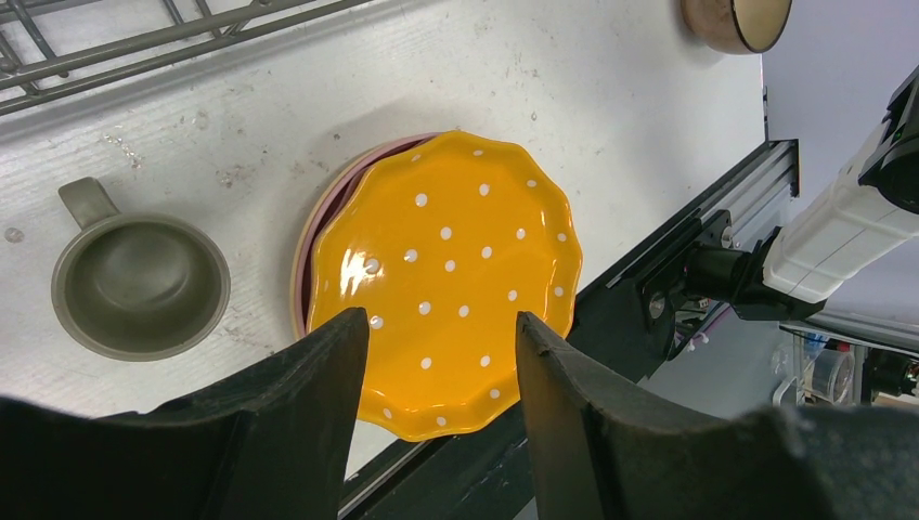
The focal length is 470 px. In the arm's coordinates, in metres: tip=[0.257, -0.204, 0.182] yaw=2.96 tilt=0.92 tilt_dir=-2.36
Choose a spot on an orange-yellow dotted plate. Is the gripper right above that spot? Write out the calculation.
Orange-yellow dotted plate: at (448, 251)
Spot straight below the gripper: (306, 262)
Offset right in the picture ≈ 0.089 m
Offset up in the picture ≈ -0.001 m
Picture right, in the arm's axes = (cos(yaw), sin(yaw)) = (cos(2.96), sin(2.96)) = (-0.984, 0.181)
Picture up, in the arm's axes = (-sin(yaw), cos(yaw)) = (-0.181, -0.984)
Move = offset right × picture right + offset up × picture up = 0.089 × (-0.984, 0.181) + (-0.001) × (-0.181, -0.984) = (-0.087, 0.017) m
New position = tip + move = (0.257, -0.204) + (-0.087, 0.017) = (0.170, -0.187) m
Distance to move = √((-0.087)² + 0.017²) = 0.089 m
Lined up (within 0.02 m)? 0.089 ≥ 0.02, so no
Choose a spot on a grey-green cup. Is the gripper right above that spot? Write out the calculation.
Grey-green cup: at (142, 271)
Spot straight below the gripper: (306, 262)
Offset right in the picture ≈ -0.075 m
Offset up in the picture ≈ -0.003 m
Picture right, in the arm's axes = (cos(yaw), sin(yaw)) = (cos(2.96), sin(2.96)) = (-0.984, 0.181)
Picture up, in the arm's axes = (-sin(yaw), cos(yaw)) = (-0.181, -0.984)
Move = offset right × picture right + offset up × picture up = -0.075 × (-0.984, 0.181) + (-0.003) × (-0.181, -0.984) = (0.074, -0.011) m
New position = tip + move = (0.257, -0.204) + (0.074, -0.011) = (0.331, -0.215) m
Distance to move = √(0.074² + (-0.011)²) = 0.075 m
Lined up (within 0.02 m)? 0.075 ≥ 0.02, so no
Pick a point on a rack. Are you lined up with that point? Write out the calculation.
Rack: at (218, 26)
Spot straight below the gripper: (306, 262)
Offset right in the picture ≈ -0.029 m
Offset up in the picture ≈ 0.124 m
Picture right, in the arm's axes = (cos(yaw), sin(yaw)) = (cos(2.96), sin(2.96)) = (-0.984, 0.181)
Picture up, in the arm's axes = (-sin(yaw), cos(yaw)) = (-0.181, -0.984)
Move = offset right × picture right + offset up × picture up = -0.029 × (-0.984, 0.181) + 0.124 × (-0.181, -0.984) = (0.006, -0.127) m
New position = tip + move = (0.257, -0.204) + (0.006, -0.127) = (0.263, -0.331) m
Distance to move = √(0.006² + (-0.127)²) = 0.127 m
Lined up (within 0.02 m)? 0.127 ≥ 0.02, so no
